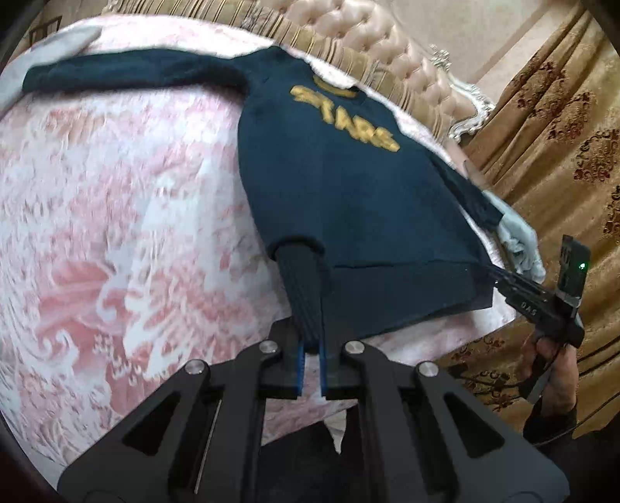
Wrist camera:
Give me the depth of the surface at 114,231.
a) 6.0 inches
b) 4.1 inches
c) 8.9 inches
Answer: b) 4.1 inches
Give me the depth of the surface at 391,306.
a) 6.1 inches
b) 3.8 inches
Answer: a) 6.1 inches
Give me the depth of the surface at 169,313.
a) 4.0 inches
b) 8.3 inches
Answer: a) 4.0 inches
